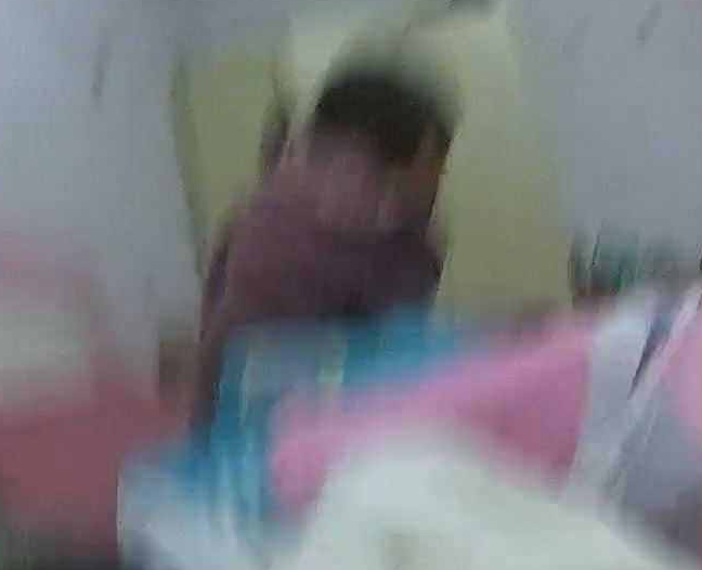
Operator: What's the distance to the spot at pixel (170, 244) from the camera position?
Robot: Roughly 2.16 m.
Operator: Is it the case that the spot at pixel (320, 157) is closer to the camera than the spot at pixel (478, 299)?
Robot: Yes
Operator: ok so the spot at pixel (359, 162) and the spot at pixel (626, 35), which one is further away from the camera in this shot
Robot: That would be the spot at pixel (626, 35).
